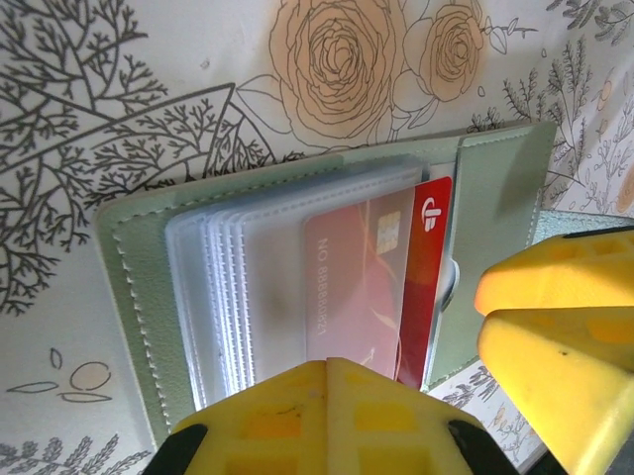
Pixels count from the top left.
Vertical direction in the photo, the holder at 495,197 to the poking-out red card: down.
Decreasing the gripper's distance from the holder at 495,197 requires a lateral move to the right.
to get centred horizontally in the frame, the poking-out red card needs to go left.
